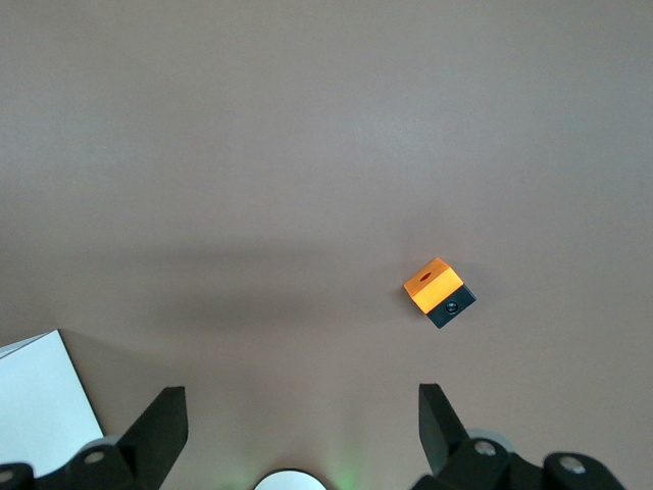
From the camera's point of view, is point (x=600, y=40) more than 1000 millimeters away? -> No.
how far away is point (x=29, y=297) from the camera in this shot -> 657 millimeters.
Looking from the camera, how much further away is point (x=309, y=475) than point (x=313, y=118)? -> 104 millimeters.
